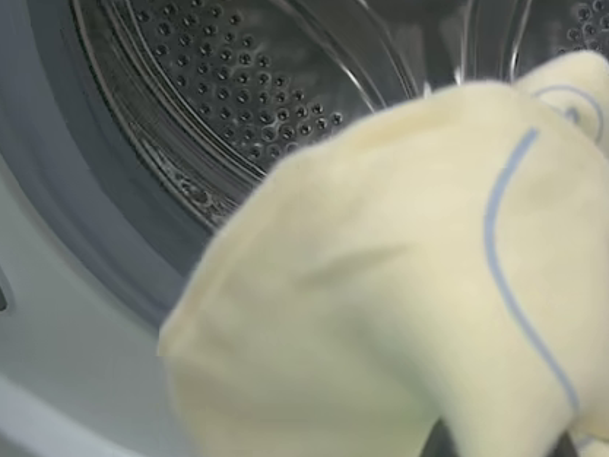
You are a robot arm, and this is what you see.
camera range to the point at <97, 116>: 305 mm
camera range to the point at <133, 190>: 312 mm
camera range to the point at <259, 456>: 138 mm
camera range to the point at <510, 38>: 561 mm
camera range to the point at <50, 227>: 306 mm
camera range to the point at <78, 359>: 330 mm
range to the point at <376, 25>: 621 mm
